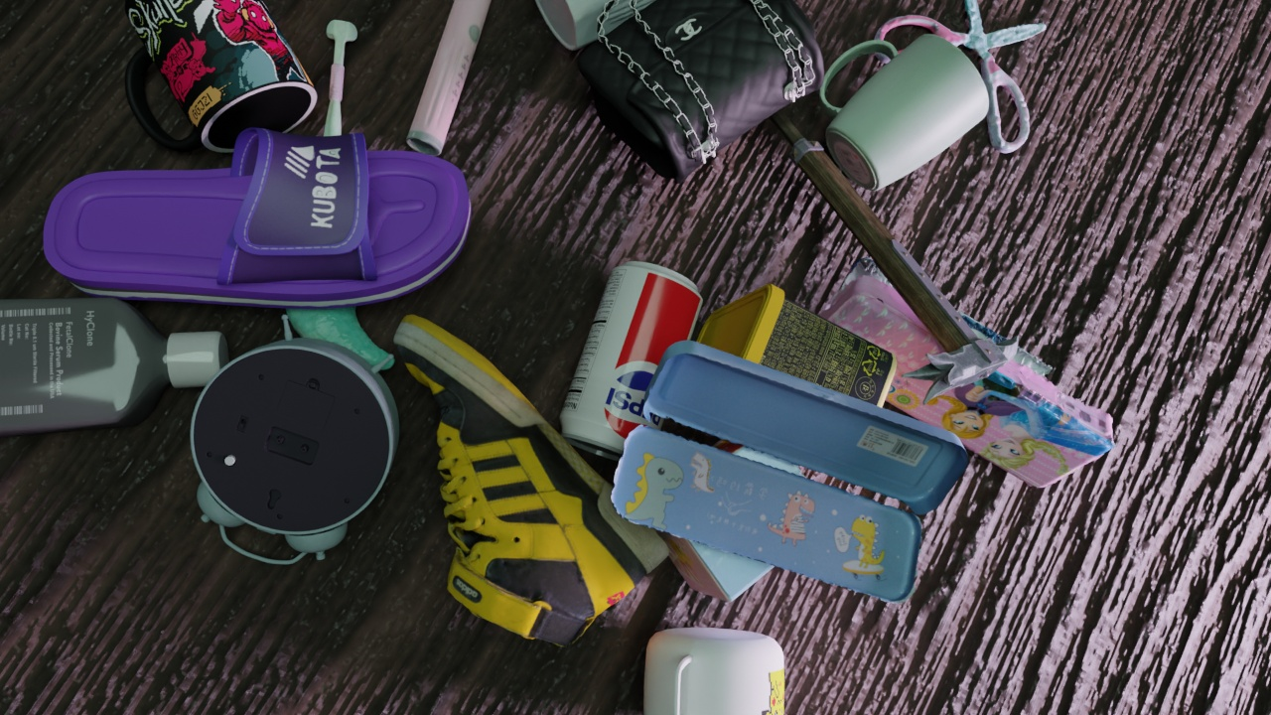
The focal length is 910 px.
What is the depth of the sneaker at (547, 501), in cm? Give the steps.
Opposite edges: (395, 332), (637, 585)
Physical span across the view: about 23.2 cm
Span in the image = sqrt((637 - 395)^2 + (585 - 332)^2) = 350 px
Depth = focal length * physical span / span in the image = 910 * 23.2 / 350 = 60.3 cm
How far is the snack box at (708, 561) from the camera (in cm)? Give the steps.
Opposite edges: (755, 450), (704, 594)
Physical span across the view: about 10.6 cm
Span in the image = sqrt((755 - 704)^2 + (594 - 450)^2) = 153 px
Depth = focal length * physical span / span in the image = 910 * 10.6 / 153 = 63.0 cm
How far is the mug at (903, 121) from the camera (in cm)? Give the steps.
Opposite edges: (829, 154), (967, 56)
Physical span across the view: about 13.3 cm
Span in the image = sqrt((967 - 829)^2 + (154 - 56)^2) = 169 px
Depth = focal length * physical span / span in the image = 910 * 13.3 / 169 = 71.6 cm
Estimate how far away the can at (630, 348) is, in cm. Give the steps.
Opposite edges: (664, 267), (595, 454)
Physical span across the view: about 14.1 cm
Span in the image = sqrt((664 - 595)^2 + (454 - 267)^2) = 199 px
Depth = focal length * physical span / span in the image = 910 * 14.1 / 199 = 64.5 cm
